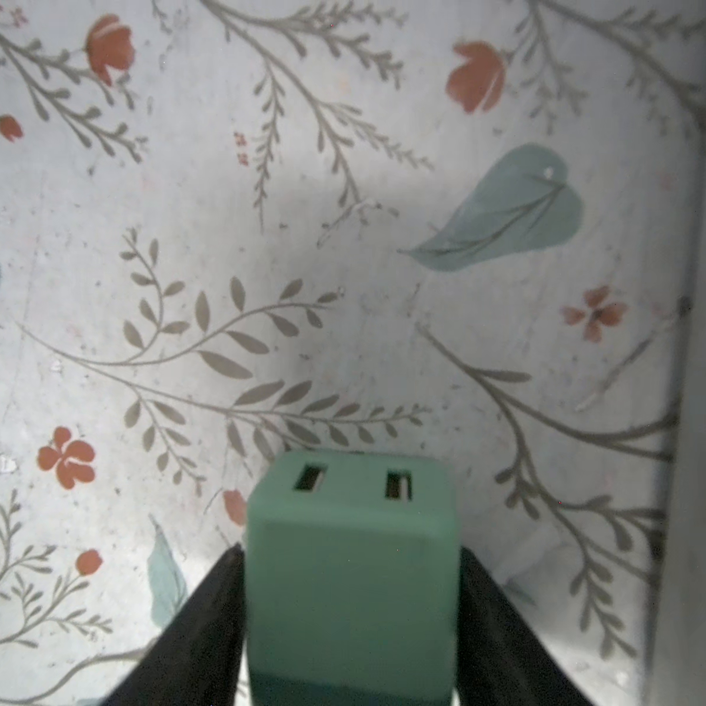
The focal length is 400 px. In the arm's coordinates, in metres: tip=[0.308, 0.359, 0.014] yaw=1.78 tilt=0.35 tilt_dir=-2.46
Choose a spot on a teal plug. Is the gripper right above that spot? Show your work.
Teal plug: at (351, 562)
Spot straight below the gripper: (343, 570)
Offset right in the picture ≈ 0.004 m
Offset up in the picture ≈ 0.015 m
Picture right, in the arm's axes = (cos(yaw), sin(yaw)) = (cos(1.78), sin(1.78)) = (-0.208, 0.978)
Picture up, in the arm's axes = (-sin(yaw), cos(yaw)) = (-0.978, -0.208)
Move = offset right × picture right + offset up × picture up = 0.004 × (-0.208, 0.978) + 0.015 × (-0.978, -0.208) = (-0.016, 0.001) m
Goal = tip + move = (0.308, 0.359) + (-0.016, 0.001) = (0.292, 0.360) m
Length of the move = √((-0.016)² + 0.001²) = 0.016 m
Lined up (within 0.02 m)? 0.016 < 0.02, so yes
